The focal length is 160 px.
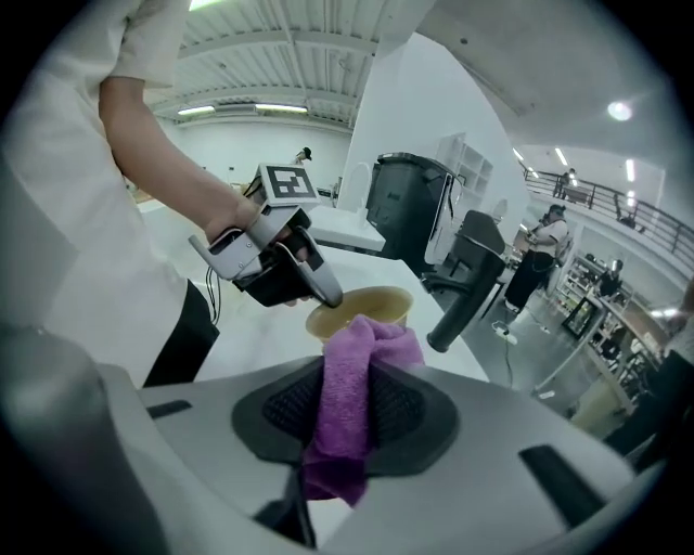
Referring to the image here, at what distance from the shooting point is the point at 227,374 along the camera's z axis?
156 mm

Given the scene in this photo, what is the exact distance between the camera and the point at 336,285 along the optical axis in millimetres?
202

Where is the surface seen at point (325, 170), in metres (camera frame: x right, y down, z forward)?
(-0.498, -2.467, 3.519)

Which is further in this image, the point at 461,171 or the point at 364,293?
the point at 461,171

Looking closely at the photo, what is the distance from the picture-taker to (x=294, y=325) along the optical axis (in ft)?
0.81

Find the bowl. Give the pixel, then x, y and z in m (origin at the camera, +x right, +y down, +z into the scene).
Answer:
[358, 308], at (0.015, 0.045, 0.211)

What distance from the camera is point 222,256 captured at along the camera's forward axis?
0.458 ft

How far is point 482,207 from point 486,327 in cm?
200.3

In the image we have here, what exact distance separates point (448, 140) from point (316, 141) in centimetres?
293.4

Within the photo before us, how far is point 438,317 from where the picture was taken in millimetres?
314

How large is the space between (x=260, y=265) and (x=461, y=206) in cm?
267.6

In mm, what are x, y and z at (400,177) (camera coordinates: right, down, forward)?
(369, -662, 996)

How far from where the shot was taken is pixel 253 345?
202mm

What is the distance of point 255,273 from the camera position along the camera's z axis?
16.3 centimetres

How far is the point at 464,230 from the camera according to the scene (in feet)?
3.44

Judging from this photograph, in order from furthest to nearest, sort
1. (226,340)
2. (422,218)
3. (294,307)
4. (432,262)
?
(432,262) → (422,218) → (294,307) → (226,340)

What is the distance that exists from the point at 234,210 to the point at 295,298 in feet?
0.41

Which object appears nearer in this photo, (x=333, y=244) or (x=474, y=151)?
(x=333, y=244)

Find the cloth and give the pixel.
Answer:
(358,379)
